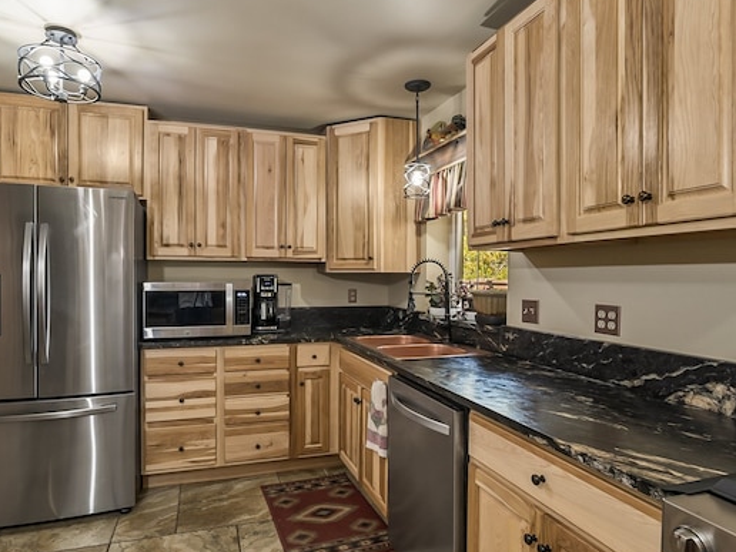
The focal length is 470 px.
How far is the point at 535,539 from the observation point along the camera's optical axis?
4.10 ft

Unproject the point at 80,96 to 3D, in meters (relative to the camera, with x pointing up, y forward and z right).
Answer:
(0.93, 2.40, -1.49)

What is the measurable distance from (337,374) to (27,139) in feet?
7.83

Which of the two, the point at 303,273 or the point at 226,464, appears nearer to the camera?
the point at 226,464

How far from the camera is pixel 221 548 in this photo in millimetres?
2190

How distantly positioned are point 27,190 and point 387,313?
2.48 metres

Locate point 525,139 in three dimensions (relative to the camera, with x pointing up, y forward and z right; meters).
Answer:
(0.51, 1.79, 0.58)

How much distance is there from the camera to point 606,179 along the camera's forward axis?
1.43 meters

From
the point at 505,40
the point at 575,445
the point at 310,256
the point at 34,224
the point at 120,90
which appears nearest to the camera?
the point at 575,445

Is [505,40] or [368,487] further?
[368,487]

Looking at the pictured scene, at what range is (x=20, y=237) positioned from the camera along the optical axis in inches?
90.7

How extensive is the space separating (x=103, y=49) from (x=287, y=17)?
3.24ft

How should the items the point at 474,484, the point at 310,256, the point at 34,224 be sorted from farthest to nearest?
the point at 310,256
the point at 34,224
the point at 474,484

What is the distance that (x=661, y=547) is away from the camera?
86cm

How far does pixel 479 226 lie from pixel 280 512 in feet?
6.06

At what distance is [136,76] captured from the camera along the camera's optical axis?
263cm

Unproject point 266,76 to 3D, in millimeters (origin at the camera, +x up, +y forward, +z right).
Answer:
(1133, 2681, -583)

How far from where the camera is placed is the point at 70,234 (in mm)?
2394

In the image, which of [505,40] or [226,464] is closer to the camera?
[505,40]

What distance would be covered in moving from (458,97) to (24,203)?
97.9 inches

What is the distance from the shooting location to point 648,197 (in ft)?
4.24

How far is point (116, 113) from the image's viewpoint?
2.95 m

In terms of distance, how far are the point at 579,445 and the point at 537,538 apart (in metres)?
0.33
